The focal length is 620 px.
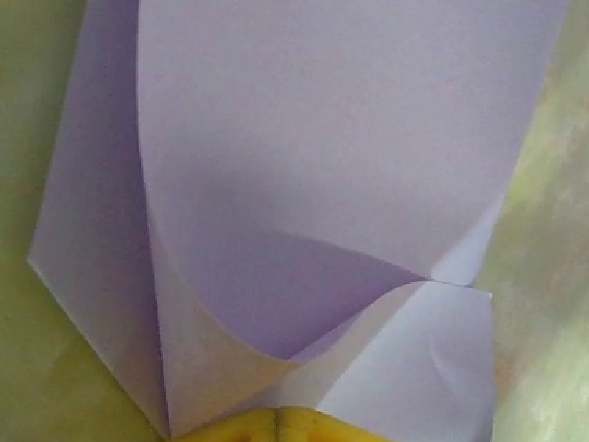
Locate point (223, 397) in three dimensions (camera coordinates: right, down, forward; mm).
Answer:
(-9, 23, 82)

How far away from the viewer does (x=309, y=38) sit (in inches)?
2.96

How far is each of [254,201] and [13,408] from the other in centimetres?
3.5

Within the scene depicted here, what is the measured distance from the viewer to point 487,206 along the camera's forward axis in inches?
4.89

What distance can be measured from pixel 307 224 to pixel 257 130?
18 millimetres

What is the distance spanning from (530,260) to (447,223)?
5.4cm

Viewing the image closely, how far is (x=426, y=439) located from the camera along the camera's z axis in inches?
4.62

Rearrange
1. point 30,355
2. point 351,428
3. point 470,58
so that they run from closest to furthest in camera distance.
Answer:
point 30,355, point 351,428, point 470,58

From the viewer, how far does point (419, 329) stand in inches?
4.48

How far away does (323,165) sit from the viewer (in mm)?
84

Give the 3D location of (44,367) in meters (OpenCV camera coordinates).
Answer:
(-0.026, 0.015, 0.062)

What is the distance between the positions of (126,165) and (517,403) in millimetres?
162

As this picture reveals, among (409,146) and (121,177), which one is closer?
(121,177)

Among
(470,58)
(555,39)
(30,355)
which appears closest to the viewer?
(30,355)

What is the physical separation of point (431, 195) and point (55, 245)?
0.220 feet

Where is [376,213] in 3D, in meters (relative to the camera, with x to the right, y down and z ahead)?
(0.013, -0.001, 0.097)

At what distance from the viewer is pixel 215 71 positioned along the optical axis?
66 mm

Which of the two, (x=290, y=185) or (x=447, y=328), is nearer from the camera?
(x=290, y=185)

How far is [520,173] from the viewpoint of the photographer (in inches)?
5.37

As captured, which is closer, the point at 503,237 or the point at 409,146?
the point at 409,146

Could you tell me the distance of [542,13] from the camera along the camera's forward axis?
120 mm

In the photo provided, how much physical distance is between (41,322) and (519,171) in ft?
0.353

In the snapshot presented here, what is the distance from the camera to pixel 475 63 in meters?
0.105
